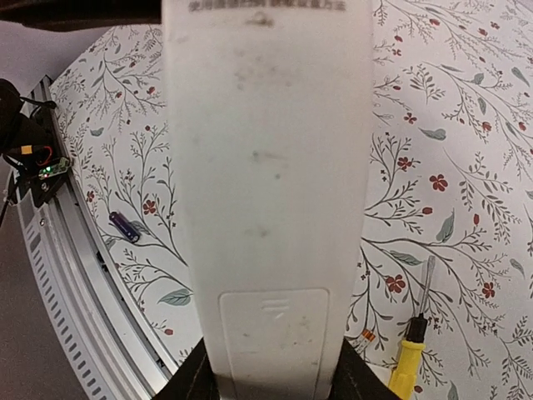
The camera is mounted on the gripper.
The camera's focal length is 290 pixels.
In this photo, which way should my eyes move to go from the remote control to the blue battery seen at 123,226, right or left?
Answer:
Left.
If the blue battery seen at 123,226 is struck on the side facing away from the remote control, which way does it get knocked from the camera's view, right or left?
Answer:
Right.
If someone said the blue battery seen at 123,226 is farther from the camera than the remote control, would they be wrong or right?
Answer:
Right.
